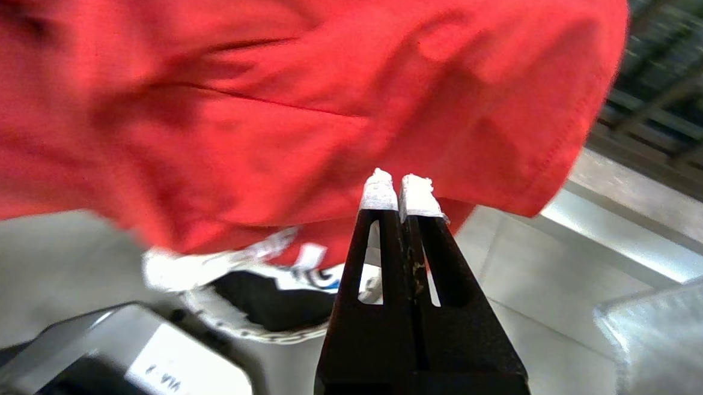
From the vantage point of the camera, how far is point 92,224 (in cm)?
98.3

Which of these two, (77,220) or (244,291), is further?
(77,220)

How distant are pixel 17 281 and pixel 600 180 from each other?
1292 millimetres

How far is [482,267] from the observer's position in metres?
0.914

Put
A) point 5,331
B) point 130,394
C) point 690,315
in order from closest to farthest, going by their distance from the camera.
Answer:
point 690,315 < point 130,394 < point 5,331

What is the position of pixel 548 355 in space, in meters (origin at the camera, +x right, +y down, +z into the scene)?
(0.446, 0.358, 0.850)

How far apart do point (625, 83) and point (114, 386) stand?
1.011 m

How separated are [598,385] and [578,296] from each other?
7.61 inches

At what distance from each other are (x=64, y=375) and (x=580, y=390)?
1003 mm

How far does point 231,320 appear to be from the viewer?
65.2 cm

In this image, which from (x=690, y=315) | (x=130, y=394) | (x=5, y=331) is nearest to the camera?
(x=690, y=315)

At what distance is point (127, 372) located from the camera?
2.142ft

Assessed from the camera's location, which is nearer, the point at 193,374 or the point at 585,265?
the point at 193,374

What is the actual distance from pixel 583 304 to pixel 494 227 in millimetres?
270

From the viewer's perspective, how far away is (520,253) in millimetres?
923

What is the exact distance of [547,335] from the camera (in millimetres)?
866

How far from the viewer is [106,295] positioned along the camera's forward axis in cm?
92.5

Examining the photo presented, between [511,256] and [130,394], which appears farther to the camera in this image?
[511,256]

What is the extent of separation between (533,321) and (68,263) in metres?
1.119

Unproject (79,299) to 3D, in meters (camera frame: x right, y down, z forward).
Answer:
(-0.640, 0.241, 0.916)

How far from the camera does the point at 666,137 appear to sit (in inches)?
26.49

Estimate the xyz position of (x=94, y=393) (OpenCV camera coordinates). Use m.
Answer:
(-0.420, 0.321, 0.635)

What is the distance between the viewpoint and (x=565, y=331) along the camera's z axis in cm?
86.8
